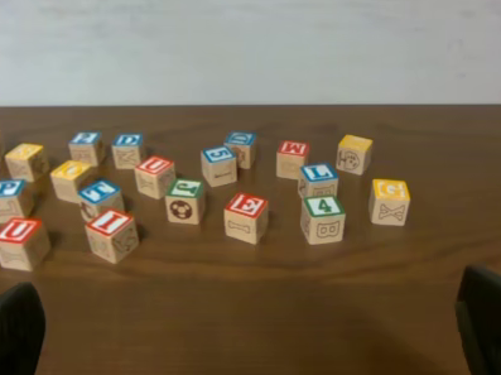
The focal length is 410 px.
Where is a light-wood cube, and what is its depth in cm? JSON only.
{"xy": [20, 241], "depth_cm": 32.3}
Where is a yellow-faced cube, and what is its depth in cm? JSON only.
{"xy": [25, 159], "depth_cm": 43.6}
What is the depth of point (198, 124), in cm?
56.8
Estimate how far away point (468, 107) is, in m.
0.601
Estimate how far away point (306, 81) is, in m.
0.606
